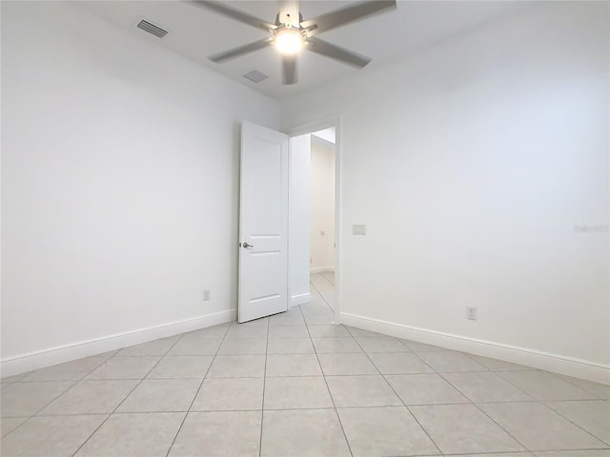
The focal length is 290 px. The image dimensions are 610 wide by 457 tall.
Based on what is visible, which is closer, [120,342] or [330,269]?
[120,342]

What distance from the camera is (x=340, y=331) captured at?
3.04 metres

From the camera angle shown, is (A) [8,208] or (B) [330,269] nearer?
(A) [8,208]

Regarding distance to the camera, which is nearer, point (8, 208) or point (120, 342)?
point (8, 208)

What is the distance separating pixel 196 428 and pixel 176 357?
1.01 m

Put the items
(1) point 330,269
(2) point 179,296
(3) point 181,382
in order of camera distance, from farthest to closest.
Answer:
(1) point 330,269 > (2) point 179,296 > (3) point 181,382

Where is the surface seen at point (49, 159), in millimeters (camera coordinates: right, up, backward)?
(-1925, 520, -2164)

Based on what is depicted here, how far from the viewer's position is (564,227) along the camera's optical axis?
2.11m

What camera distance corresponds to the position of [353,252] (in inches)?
127

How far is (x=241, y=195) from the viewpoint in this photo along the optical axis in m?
3.33

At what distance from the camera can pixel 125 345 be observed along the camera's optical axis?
2531 mm

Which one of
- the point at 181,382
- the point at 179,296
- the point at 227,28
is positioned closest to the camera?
the point at 181,382

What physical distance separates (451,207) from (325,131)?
362 centimetres

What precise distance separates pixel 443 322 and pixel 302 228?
217 centimetres

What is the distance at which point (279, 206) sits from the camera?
12.3ft

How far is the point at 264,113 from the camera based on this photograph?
3805mm

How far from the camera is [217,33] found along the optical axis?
2555 mm

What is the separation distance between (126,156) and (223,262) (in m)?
1.44

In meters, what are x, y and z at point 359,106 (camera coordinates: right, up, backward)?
(0.61, 1.36, -3.21)

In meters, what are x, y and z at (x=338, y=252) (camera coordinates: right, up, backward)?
(0.39, -0.28, -3.32)

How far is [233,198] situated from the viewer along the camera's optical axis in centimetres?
343

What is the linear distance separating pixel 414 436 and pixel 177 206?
268 centimetres

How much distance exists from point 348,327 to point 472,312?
1253 mm
